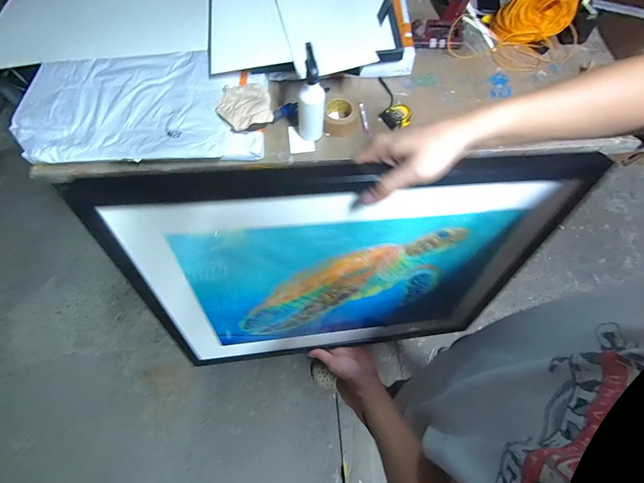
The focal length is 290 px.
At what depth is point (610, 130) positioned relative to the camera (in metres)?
0.304

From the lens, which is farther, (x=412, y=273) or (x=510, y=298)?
(x=510, y=298)

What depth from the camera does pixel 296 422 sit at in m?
1.297

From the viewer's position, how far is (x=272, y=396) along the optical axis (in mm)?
1327

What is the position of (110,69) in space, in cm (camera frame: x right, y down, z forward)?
(-65.3, -53.1, 90.4)

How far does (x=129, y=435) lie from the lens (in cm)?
129.5

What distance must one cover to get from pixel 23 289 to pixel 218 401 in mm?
1268

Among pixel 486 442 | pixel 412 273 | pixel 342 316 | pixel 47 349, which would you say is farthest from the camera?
pixel 47 349

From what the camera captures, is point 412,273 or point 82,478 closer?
point 412,273

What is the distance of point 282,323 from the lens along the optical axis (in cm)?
51.6

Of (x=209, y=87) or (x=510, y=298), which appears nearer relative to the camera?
(x=209, y=87)

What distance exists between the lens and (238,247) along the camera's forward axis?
1.173ft

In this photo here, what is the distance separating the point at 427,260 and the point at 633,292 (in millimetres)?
1778

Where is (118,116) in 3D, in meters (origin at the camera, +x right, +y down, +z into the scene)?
(-0.576, -0.353, 0.832)

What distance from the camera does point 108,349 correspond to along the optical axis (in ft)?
4.612

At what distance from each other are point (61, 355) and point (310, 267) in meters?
1.642

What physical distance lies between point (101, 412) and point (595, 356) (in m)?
1.774

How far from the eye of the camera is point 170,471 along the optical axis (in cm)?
126.2

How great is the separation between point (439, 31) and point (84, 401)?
6.967 ft

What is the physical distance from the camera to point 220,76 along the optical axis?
0.862m

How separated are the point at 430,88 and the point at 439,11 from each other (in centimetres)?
46.8

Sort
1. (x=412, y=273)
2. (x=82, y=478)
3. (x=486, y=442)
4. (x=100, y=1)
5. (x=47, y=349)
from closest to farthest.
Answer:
(x=486, y=442) < (x=412, y=273) < (x=100, y=1) < (x=82, y=478) < (x=47, y=349)

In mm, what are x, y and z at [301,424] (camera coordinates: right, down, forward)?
(-88, 805, 1291)
